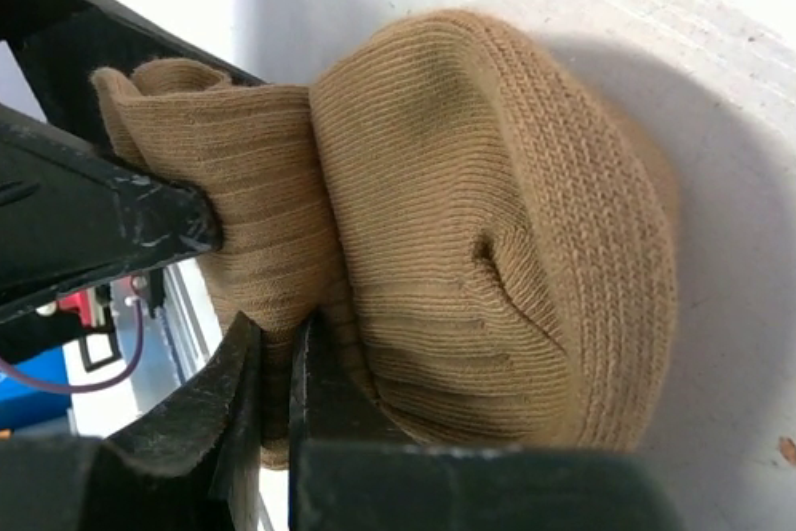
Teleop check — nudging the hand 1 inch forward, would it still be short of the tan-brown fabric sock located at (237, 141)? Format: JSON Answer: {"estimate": false}
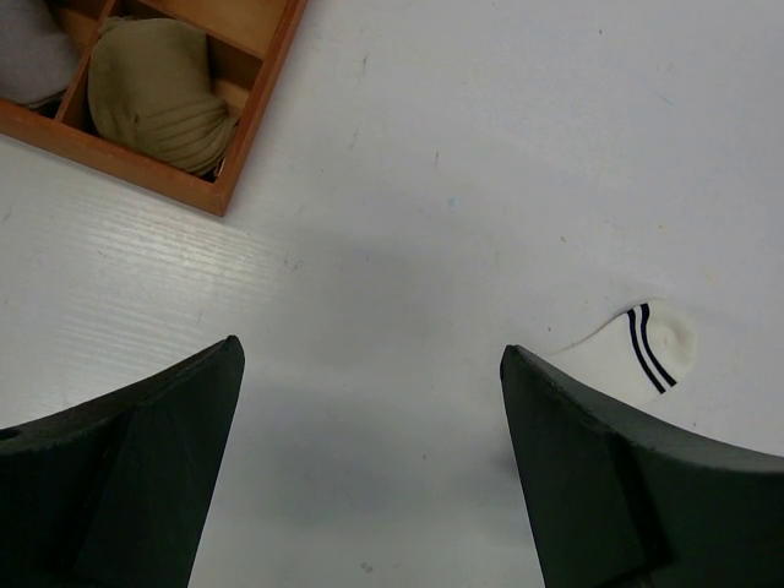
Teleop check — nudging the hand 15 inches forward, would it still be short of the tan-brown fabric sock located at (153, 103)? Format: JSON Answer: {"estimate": false}
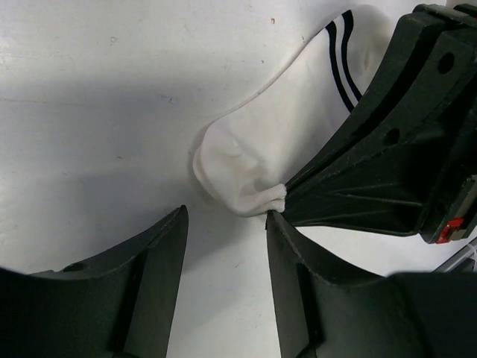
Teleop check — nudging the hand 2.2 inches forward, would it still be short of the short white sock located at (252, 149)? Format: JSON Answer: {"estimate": false}
